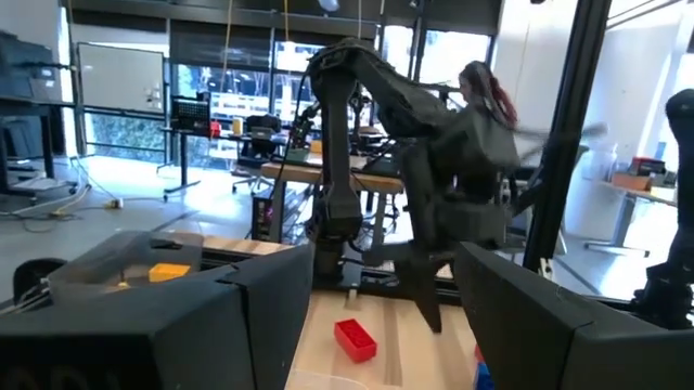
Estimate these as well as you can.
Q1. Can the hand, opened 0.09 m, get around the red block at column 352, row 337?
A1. yep

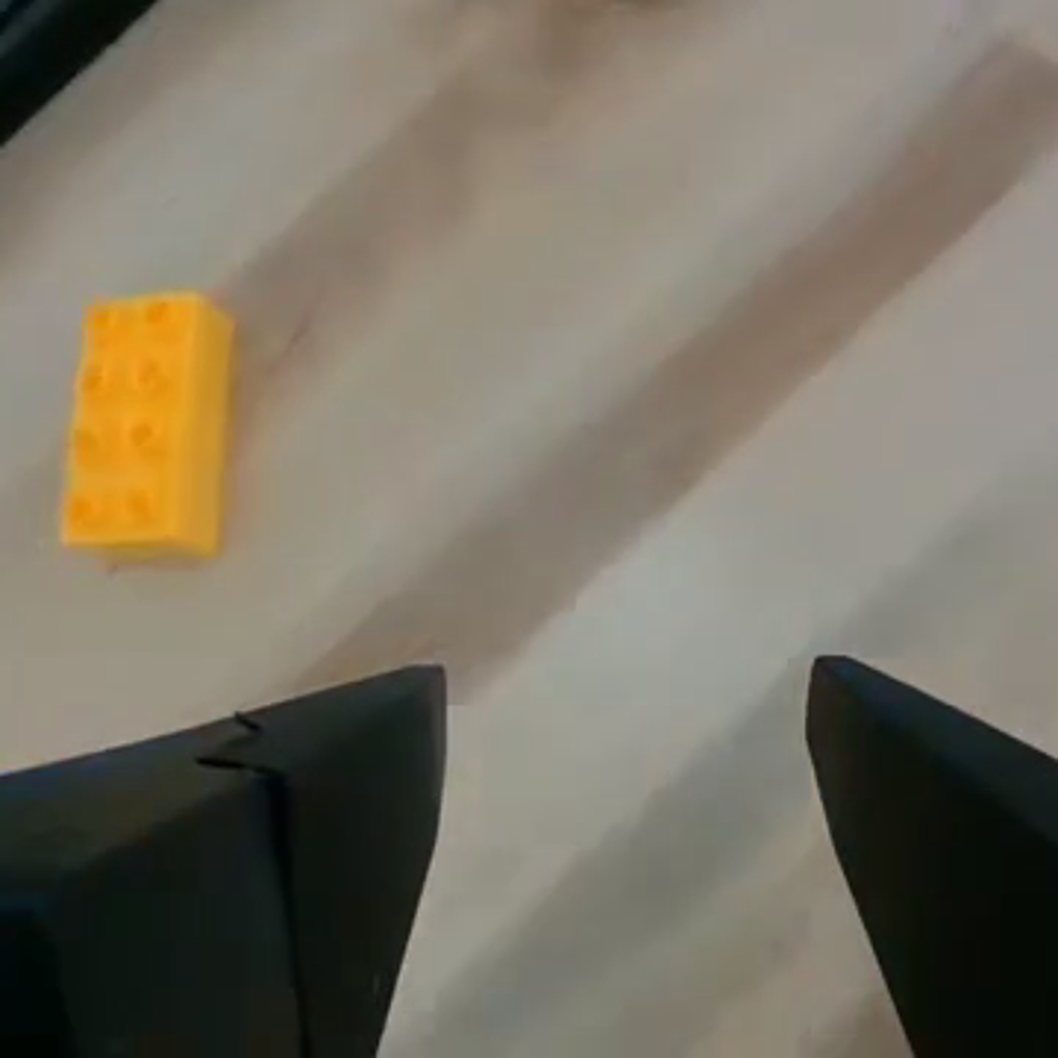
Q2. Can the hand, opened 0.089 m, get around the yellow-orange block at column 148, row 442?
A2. yep

